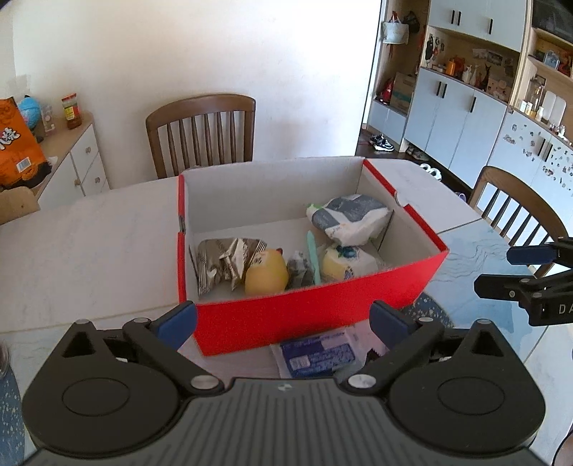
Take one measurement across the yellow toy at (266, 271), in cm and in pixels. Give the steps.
Real size ≈ 4.7 cm
Opposite edges: (245, 273), (286, 270)
Apparent size = √((286 − 245)² + (273 − 270)²) = 41 px
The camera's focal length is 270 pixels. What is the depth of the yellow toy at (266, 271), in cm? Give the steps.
Distance = focal length × real size ÷ apparent size = 270 × 4.7 ÷ 41 = 31.0 cm
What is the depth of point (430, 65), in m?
1.89
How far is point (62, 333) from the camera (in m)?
0.25
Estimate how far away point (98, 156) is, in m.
0.87
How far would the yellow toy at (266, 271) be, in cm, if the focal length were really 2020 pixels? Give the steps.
Distance = focal length × real size ÷ apparent size = 2020 × 4.7 ÷ 41 = 231.6 cm
